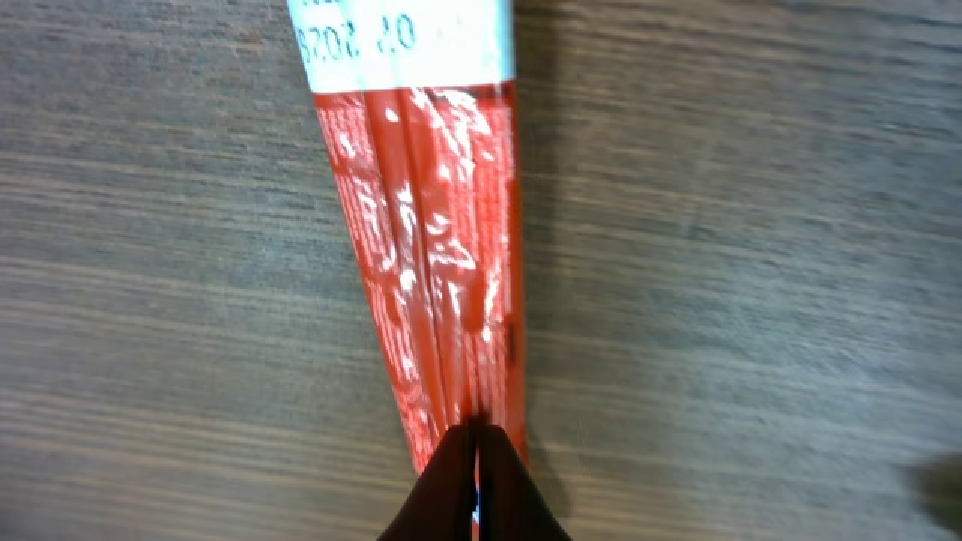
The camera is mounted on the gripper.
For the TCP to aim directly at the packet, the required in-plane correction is 0.01 meters to the left and 0.07 meters up.
